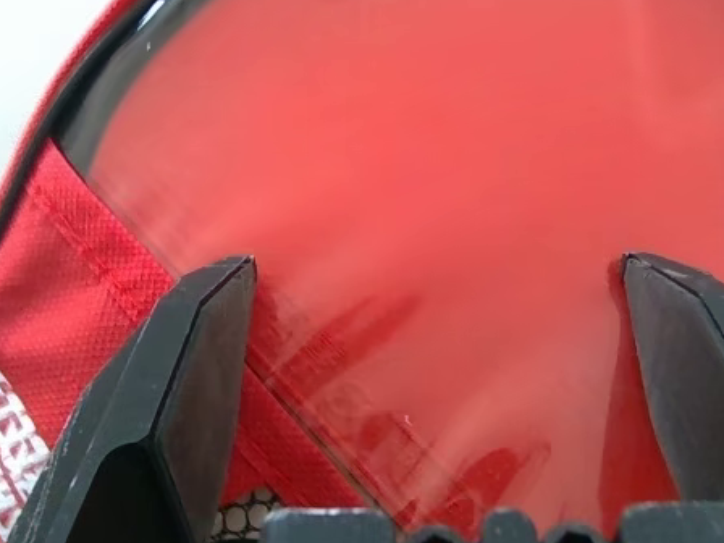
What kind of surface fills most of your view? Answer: Most of the view is a smooth, shiny red surface that looks like clear plastic over red material.
What's the distance to the spot at pixel (391, 141) from the camera position, in centimetres? Answer: 14.2
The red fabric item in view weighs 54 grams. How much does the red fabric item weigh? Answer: 54 grams
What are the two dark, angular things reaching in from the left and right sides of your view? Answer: Gripper fingers
How far is it from the spot at pixel (377, 143) over to the spot @ (475, 162), in centimetres? Answer: 2.3
farther from camera: the spot at pixel (377, 143) than the spot at pixel (41, 530)? Answer yes or no. Answer: Yes
From the viewpoint of this shot, is the spot @ (475, 162) under 10 centimeters away? Answer yes or no. Answer: No
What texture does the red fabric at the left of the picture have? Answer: It has a fine, bumpy woven texture.
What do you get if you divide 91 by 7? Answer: Dividing 91 by 7 gives 13.
